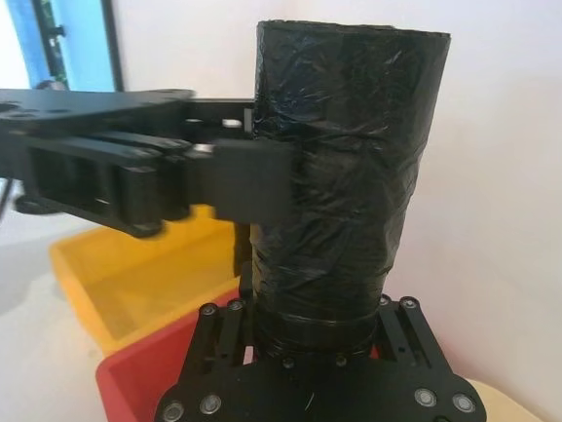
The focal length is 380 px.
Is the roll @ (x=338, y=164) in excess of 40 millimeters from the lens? yes
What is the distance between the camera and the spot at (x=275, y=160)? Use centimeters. ~9.0 centimeters
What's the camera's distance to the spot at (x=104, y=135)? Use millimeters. ~100 millimeters
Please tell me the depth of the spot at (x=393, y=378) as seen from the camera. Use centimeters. ~11.0 centimeters
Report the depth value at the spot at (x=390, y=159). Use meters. ~0.096 meters
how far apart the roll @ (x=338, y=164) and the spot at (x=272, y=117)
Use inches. ~0.8 inches
